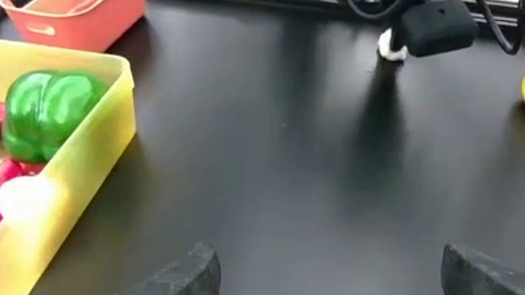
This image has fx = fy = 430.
Tell me if the green pepper at 54,97 would slide into a 0.2 m opening without touching the sides.
Yep
i need the depth for the green pepper at 54,97
Use m.
0.314 m
